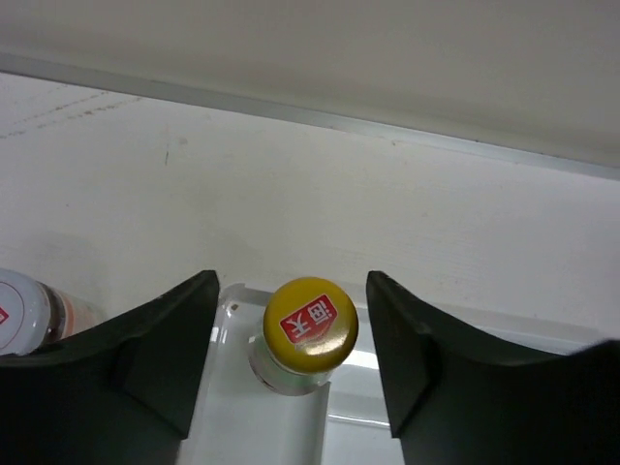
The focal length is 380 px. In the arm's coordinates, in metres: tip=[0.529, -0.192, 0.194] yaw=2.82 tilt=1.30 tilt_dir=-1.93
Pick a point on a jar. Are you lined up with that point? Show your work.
Jar: pixel (304, 336)
Where the gripper would land if lowered vertically: (290, 279)
Gap right in the picture ≈ 0.003 m
Gap up in the picture ≈ -0.024 m
Picture right, in the arm's axes = (cos(yaw), sin(yaw)) = (cos(2.82), sin(2.82)) = (-0.949, 0.316)
Picture up, in the arm's axes = (-sin(yaw), cos(yaw)) = (-0.316, -0.949)
Move = gap right × picture right + gap up × picture up = 0.003 × (-0.949, 0.316) + (-0.024) × (-0.316, -0.949) = (0.005, 0.024) m
New position = tip + move = (0.529, -0.192) + (0.005, 0.024) = (0.534, -0.168) m
Distance to move = √(0.005² + 0.024²) = 0.025 m
Lined up (within 0.02 m)? 0.025 ≥ 0.02, so no
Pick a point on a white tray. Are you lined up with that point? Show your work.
White tray: pixel (246, 423)
Where the gripper would land if lowered vertically: (290, 279)
Gap right in the picture ≈ -0.018 m
Gap up in the picture ≈ -0.060 m
Picture right, in the arm's axes = (cos(yaw), sin(yaw)) = (cos(2.82), sin(2.82)) = (-0.949, 0.316)
Picture up, in the arm's axes = (-sin(yaw), cos(yaw)) = (-0.316, -0.949)
Move = gap right × picture right + gap up × picture up = -0.018 × (-0.949, 0.316) + (-0.060) × (-0.316, -0.949) = (0.036, 0.051) m
New position = tip + move = (0.529, -0.192) + (0.036, 0.051) = (0.565, -0.141) m
Distance to move = √(0.036² + 0.051²) = 0.062 m
Lined up (within 0.02 m)? 0.062 ≥ 0.02, so no
